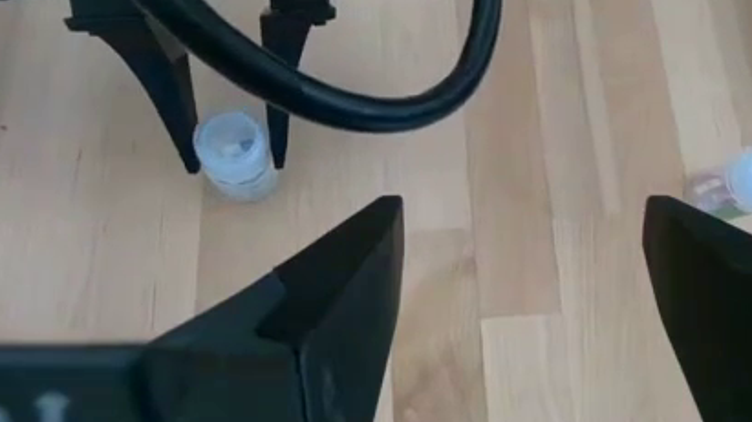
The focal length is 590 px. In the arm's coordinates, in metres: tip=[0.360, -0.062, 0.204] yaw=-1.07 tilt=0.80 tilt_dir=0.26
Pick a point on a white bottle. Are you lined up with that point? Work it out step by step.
White bottle: pixel (749, 185)
Spot straight below the gripper: (384, 327)
Error right in the picture ≈ 0.189 m
Error up in the picture ≈ 0.074 m
Picture right, in the arm's axes = (cos(yaw), sin(yaw)) = (cos(-1.07), sin(-1.07)) = (0.480, -0.877)
Picture up, in the arm's axes = (-sin(yaw), cos(yaw)) = (0.877, 0.480)
Move = error right · picture right + error up · picture up = 0.189 · (0.480, -0.877) + 0.074 · (0.877, 0.480) = (0.156, -0.130) m
New position = tip + move = (0.360, -0.062) + (0.156, -0.130) = (0.516, -0.192) m
Length of the move = √(0.156² + (-0.130)²) = 0.203 m
Lined up (within 0.02 m)? 0.203 ≥ 0.02, so no
